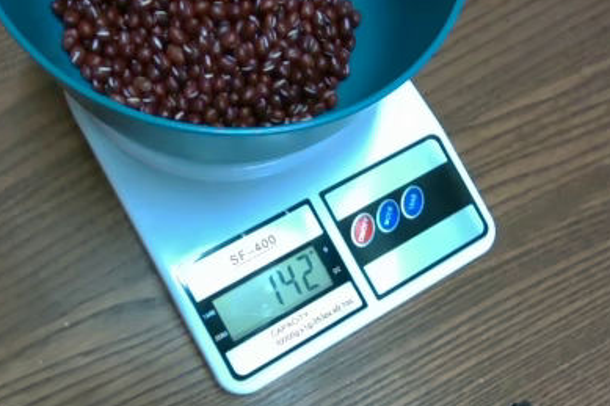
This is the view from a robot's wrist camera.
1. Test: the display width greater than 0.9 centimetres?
Yes.
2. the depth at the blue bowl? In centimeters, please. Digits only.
20
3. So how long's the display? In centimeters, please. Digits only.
5
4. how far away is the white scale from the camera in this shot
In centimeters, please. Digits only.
23
